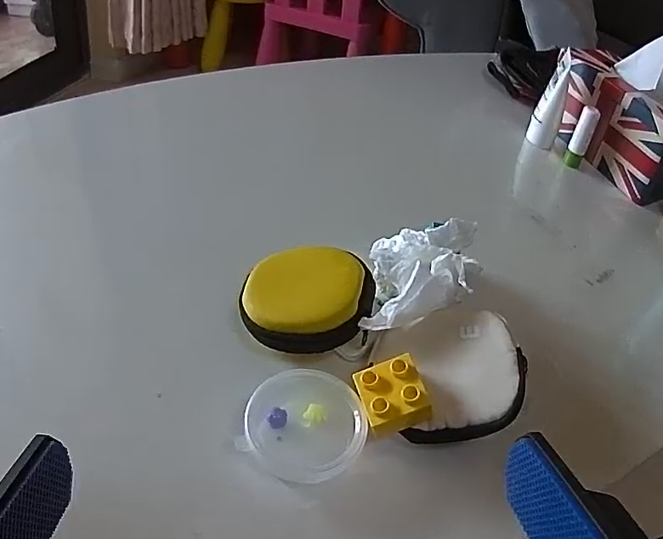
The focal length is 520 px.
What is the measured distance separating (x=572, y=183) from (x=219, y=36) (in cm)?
125.9

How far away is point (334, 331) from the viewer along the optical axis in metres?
0.281

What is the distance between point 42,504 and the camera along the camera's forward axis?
0.086 metres

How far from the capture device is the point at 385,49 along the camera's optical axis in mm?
1225

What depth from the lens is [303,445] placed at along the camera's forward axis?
0.264 meters

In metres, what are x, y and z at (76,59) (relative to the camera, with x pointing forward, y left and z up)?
(1.394, 0.774, 0.667)

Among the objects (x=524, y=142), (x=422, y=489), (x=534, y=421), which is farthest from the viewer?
(x=524, y=142)

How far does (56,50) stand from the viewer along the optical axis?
1.322 meters

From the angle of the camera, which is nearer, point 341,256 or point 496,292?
point 341,256

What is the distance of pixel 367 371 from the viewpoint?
10.23 inches

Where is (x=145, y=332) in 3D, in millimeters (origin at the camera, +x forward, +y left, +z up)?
(302, 112, -38)

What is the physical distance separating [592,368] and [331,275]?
0.191m

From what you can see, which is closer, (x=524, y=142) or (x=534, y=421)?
(x=534, y=421)

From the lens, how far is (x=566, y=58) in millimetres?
470

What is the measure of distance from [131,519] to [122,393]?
0.246 ft

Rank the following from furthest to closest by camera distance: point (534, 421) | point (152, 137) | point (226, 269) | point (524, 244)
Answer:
1. point (152, 137)
2. point (524, 244)
3. point (226, 269)
4. point (534, 421)

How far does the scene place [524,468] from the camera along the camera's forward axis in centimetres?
10.2

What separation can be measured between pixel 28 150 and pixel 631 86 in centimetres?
60.5

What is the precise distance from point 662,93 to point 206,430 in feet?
1.711

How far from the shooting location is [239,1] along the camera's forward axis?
1.317 meters

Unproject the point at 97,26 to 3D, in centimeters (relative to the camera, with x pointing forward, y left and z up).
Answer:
(133.6, 68.4, 74.0)

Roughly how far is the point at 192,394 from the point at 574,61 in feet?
1.641

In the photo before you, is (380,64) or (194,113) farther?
(380,64)
